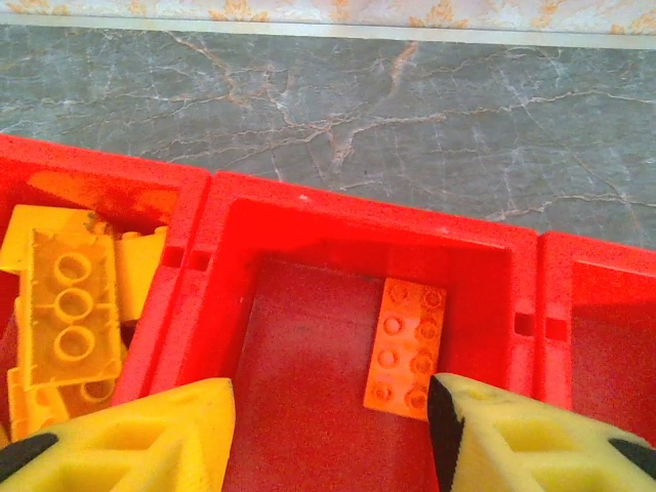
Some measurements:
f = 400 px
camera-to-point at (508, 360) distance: 13.0 centimetres
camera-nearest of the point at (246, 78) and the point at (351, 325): the point at (351, 325)
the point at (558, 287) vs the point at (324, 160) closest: the point at (558, 287)
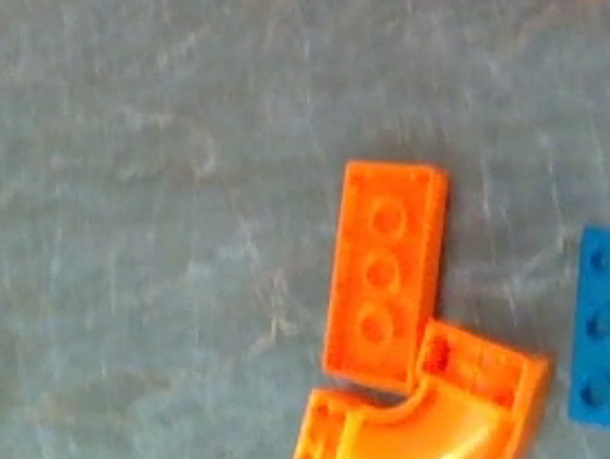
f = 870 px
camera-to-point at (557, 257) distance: 24.1 centimetres
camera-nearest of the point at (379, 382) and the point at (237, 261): the point at (379, 382)
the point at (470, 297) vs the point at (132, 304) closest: the point at (470, 297)
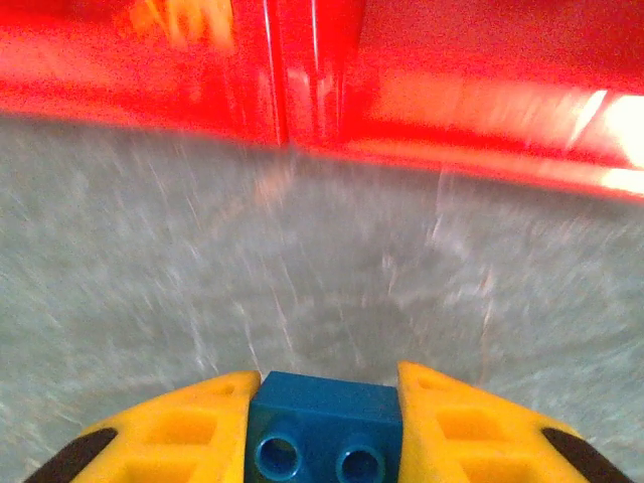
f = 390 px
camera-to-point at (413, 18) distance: 13.9 centimetres
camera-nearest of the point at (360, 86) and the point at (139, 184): the point at (360, 86)
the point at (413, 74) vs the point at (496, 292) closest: the point at (413, 74)
